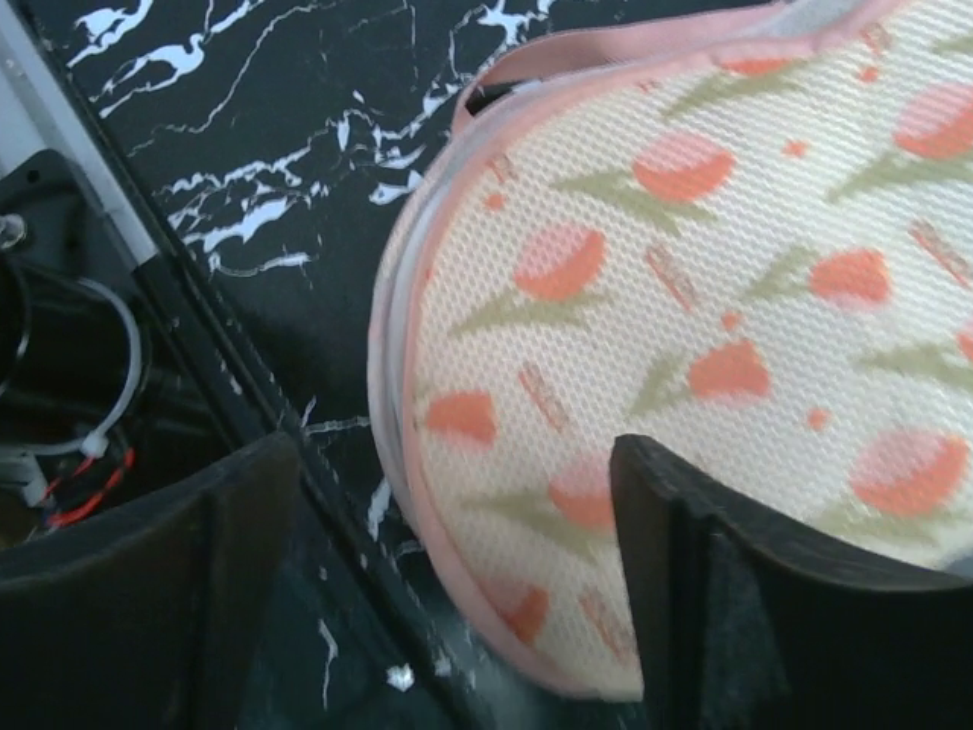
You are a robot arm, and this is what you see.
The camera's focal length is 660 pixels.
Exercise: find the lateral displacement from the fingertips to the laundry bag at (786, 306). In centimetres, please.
I'd say 9.6 cm right.
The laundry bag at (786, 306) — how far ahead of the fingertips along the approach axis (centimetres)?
Approximately 5.3 cm.
